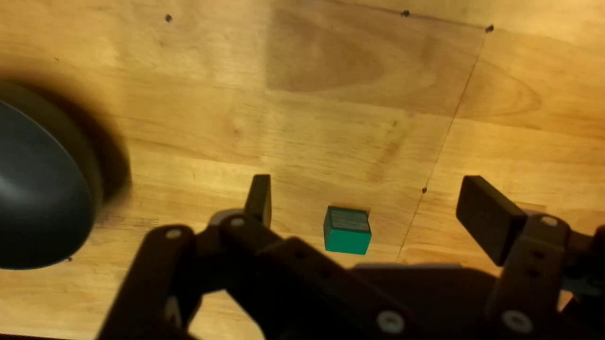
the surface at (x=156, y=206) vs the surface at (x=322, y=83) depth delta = 2.3 inches
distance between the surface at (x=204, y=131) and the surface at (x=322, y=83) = 4.5 inches
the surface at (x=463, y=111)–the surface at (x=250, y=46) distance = 7.5 inches
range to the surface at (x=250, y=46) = 11.1 inches
